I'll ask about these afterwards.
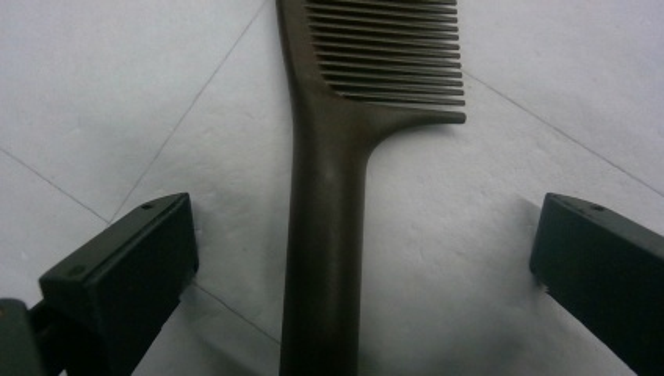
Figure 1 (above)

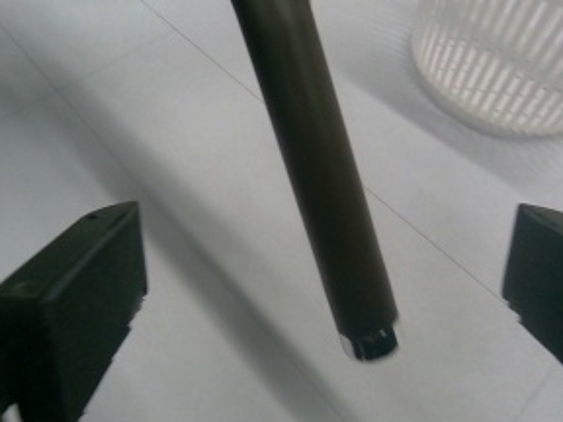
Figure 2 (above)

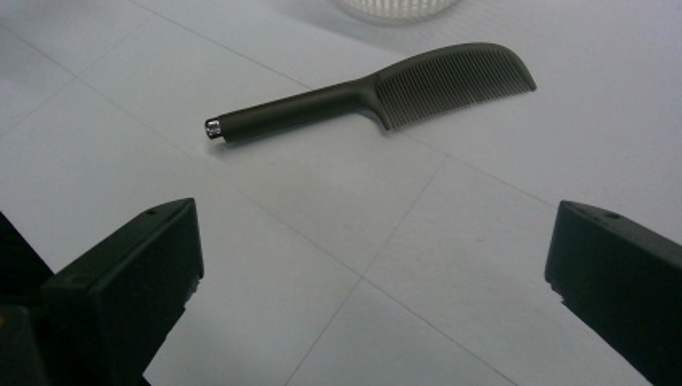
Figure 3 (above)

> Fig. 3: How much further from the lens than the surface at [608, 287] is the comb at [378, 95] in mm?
160 millimetres
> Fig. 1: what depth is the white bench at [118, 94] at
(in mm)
99 millimetres
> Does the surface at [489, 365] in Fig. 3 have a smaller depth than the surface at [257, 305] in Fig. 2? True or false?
true
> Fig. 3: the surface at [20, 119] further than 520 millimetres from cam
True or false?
false
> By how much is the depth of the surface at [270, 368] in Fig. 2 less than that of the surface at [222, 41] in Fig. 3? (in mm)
109 millimetres
